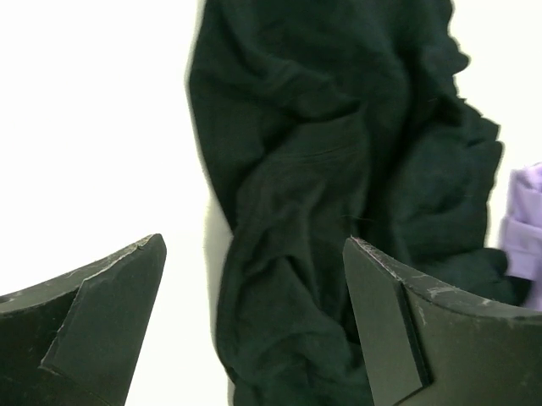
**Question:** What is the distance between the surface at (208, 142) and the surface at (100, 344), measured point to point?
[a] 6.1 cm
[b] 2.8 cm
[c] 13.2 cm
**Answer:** c

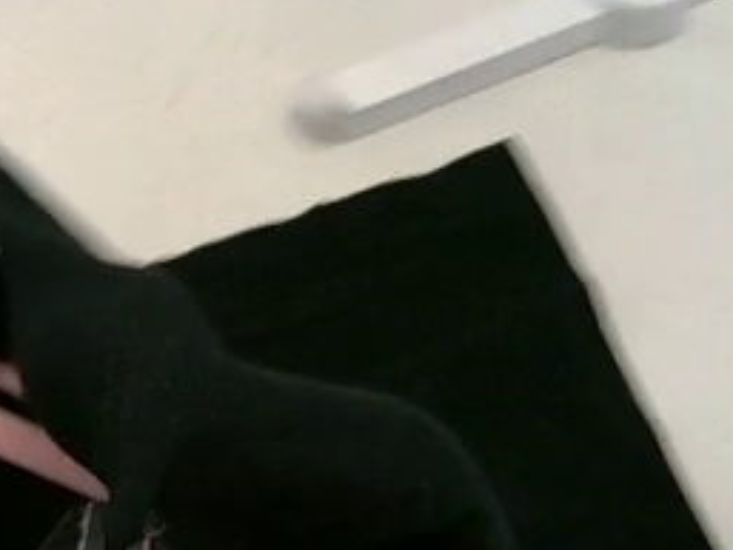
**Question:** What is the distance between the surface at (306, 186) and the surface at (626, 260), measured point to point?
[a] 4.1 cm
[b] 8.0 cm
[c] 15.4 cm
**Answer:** c

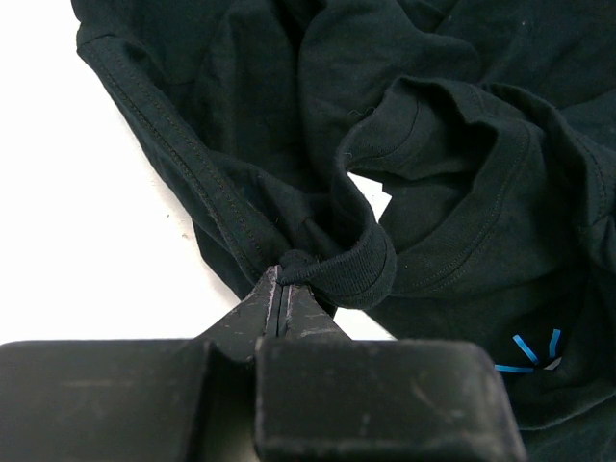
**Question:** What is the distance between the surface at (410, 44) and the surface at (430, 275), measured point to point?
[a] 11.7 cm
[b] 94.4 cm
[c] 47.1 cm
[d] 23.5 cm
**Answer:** a

